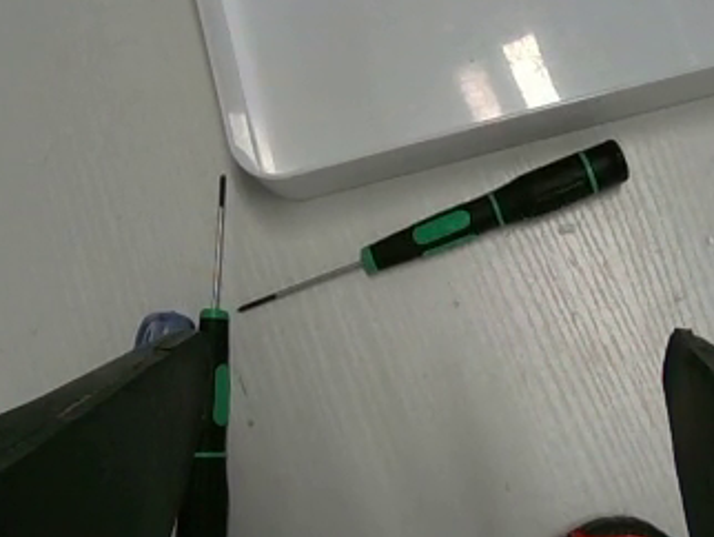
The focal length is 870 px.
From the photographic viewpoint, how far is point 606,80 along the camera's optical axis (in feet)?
1.029

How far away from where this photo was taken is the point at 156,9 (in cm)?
34.2

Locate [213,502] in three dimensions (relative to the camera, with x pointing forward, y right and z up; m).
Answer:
(0.305, -0.048, -0.080)

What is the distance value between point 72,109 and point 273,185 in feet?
0.288

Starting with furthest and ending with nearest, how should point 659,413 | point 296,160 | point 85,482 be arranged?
point 296,160 > point 659,413 > point 85,482

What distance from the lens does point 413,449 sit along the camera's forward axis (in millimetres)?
307

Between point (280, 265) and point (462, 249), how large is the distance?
66mm

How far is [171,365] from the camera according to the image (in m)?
0.140

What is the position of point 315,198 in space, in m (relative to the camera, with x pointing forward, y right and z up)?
(0.324, -0.014, 0.026)

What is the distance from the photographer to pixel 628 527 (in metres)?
0.282

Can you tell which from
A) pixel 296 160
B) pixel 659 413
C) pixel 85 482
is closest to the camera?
pixel 85 482

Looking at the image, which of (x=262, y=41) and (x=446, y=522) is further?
(x=262, y=41)

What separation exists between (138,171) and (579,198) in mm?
163

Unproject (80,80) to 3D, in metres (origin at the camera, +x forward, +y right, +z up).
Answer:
(0.342, -0.103, 0.071)

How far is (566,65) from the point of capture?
31.6 centimetres

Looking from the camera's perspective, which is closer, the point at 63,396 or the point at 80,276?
the point at 63,396

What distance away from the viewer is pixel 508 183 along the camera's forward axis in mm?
307

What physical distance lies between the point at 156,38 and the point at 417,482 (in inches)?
7.57

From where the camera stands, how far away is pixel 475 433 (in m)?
0.304

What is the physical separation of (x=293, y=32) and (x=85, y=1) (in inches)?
3.24

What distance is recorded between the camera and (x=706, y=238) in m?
0.303

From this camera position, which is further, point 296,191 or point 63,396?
point 296,191

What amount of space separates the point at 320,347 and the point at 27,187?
125mm
